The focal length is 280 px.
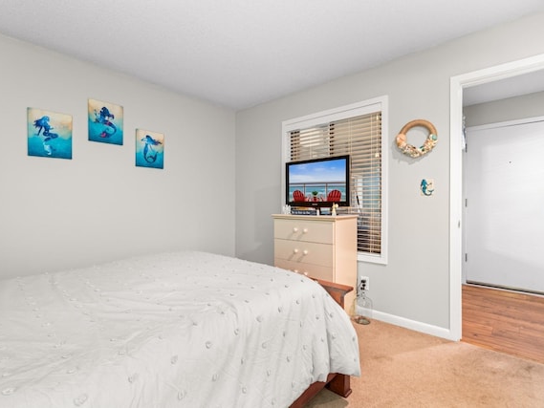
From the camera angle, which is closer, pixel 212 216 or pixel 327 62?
pixel 327 62

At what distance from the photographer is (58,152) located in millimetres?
2555

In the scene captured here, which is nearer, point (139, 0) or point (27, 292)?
point (27, 292)

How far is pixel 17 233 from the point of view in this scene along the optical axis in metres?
2.36

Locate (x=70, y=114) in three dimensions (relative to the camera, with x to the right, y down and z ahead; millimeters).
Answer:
(-1846, -823, 2613)

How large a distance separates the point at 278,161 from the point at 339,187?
42.8 inches

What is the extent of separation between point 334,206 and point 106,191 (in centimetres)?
228

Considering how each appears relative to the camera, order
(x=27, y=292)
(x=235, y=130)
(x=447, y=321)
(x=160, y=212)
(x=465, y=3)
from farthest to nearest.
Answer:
(x=235, y=130), (x=160, y=212), (x=447, y=321), (x=465, y=3), (x=27, y=292)

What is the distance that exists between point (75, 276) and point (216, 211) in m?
2.17

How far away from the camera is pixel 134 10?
198cm

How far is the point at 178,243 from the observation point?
3.44m

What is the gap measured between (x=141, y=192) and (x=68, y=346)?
7.84 feet

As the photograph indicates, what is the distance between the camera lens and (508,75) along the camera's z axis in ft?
6.86

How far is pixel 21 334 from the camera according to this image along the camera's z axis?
3.37 ft

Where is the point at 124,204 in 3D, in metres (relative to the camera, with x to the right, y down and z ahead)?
(-1.55, 0.00, 2.99)

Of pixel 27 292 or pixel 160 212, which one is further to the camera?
pixel 160 212

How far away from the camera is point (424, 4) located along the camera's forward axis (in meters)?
1.90

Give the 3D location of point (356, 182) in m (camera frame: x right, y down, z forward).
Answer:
(0.89, -0.23, 2.97)

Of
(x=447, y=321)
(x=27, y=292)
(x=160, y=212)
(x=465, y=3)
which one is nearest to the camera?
(x=27, y=292)

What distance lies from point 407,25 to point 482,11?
48 centimetres

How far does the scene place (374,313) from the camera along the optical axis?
276 centimetres

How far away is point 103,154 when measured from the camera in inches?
112

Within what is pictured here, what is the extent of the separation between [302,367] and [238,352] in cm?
43
